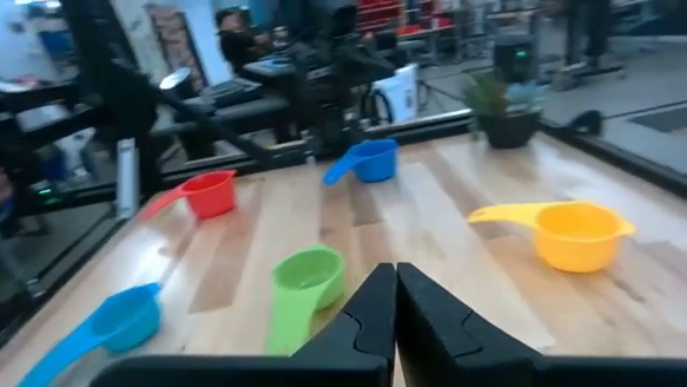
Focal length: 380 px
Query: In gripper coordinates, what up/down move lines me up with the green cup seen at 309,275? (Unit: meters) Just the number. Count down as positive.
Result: 0.135
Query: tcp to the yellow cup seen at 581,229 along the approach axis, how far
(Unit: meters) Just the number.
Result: 0.239
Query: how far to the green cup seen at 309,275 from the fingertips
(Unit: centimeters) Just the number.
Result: 28.6
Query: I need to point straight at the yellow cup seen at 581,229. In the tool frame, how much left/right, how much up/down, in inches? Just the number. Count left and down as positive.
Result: (-7.8, 3.3)
